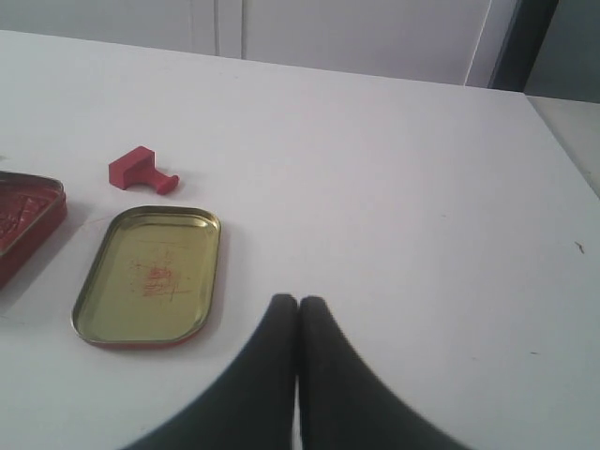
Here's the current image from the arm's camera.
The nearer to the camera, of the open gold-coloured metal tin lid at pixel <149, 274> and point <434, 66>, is the open gold-coloured metal tin lid at pixel <149, 274>.
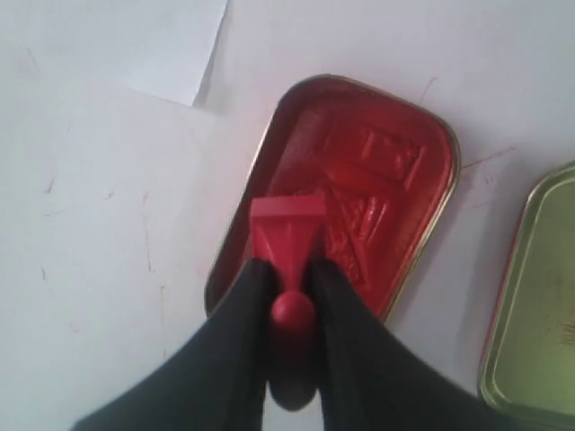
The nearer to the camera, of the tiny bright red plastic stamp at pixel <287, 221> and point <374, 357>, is point <374, 357>.
